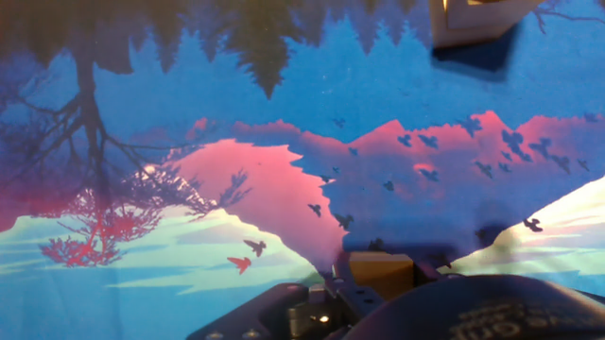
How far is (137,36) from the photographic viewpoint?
36.6 centimetres

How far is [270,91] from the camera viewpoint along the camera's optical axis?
0.360m

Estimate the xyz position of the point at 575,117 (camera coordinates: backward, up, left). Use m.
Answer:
(-0.345, 0.044, -0.214)

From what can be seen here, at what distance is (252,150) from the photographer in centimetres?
36.3

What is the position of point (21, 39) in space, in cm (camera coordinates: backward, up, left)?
(-37.3, 11.6, 25.1)

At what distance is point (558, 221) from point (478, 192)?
6.7 cm

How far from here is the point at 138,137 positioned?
36.9 centimetres

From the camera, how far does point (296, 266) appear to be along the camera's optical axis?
364 millimetres

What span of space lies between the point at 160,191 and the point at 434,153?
234 mm

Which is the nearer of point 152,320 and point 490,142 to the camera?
point 490,142

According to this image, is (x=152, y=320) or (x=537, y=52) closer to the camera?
(x=537, y=52)

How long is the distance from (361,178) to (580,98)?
0.186 m

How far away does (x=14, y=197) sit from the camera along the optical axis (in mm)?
378

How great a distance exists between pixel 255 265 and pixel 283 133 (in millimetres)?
116

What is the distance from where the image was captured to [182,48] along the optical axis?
36.4 centimetres

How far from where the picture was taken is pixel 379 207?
0.357m

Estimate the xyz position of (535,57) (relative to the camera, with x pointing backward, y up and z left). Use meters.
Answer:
(-0.345, 0.092, -0.182)

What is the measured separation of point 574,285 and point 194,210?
32.1cm

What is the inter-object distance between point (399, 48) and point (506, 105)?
0.321 feet

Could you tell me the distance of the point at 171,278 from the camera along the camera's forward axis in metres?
0.371
